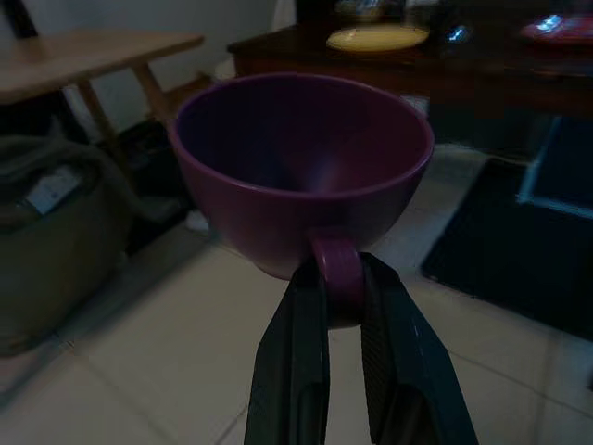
the spot at (330,36) depth estimate: 874 mm
closest to lens, the spot at (363,196) or the spot at (296,160): The spot at (363,196)
the cup @ (307,168) observed depth: 171 mm
camera-to-spot at (44,381) distance: 959 mm
